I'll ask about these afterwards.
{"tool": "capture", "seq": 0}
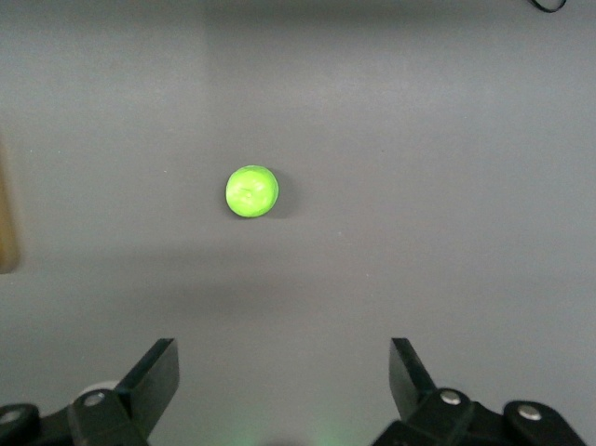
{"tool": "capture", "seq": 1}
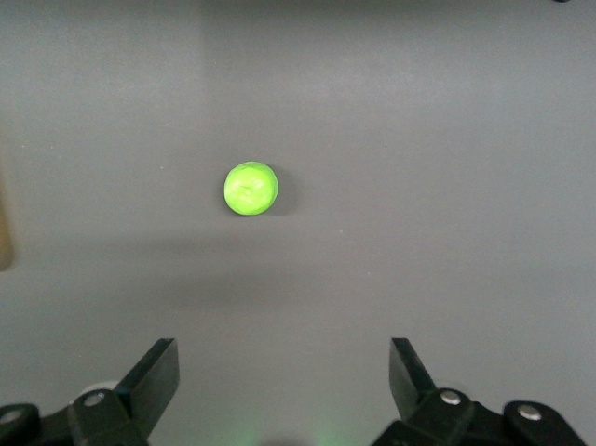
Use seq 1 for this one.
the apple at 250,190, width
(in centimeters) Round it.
8 cm.
